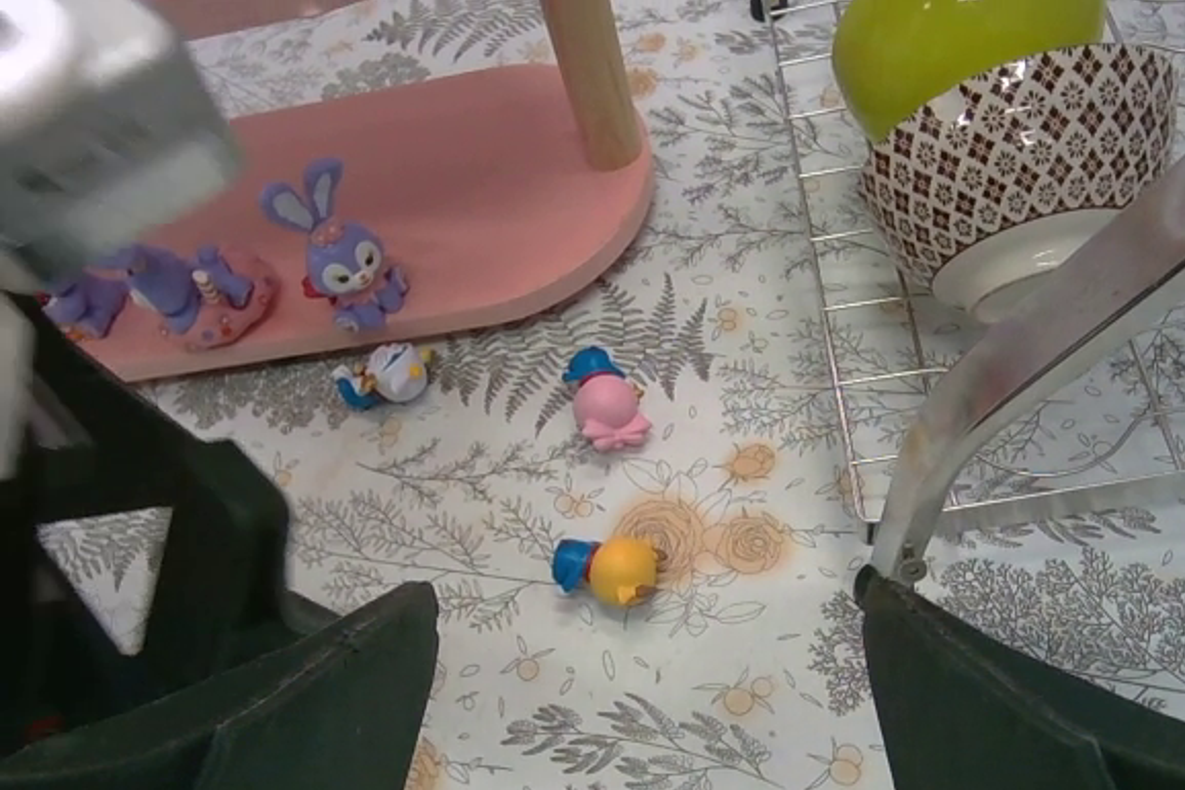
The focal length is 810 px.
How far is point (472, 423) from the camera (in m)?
0.398
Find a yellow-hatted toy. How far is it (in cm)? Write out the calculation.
Location: (618, 567)
Opposite edges: (554, 554), (655, 579)
Span in the image = √((655 − 554)² + (579 − 554)²) = 104 px
Real span ≈ 4.4 cm
Depth = focal length × real span / span in the image = 810 × 4.4 / 104 = 34.3 cm
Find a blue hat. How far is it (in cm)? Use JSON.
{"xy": [570, 557], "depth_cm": 33.4}
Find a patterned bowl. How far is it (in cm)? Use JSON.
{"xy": [1017, 163], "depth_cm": 26.4}
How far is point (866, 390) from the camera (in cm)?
37.0
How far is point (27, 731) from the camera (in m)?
0.156
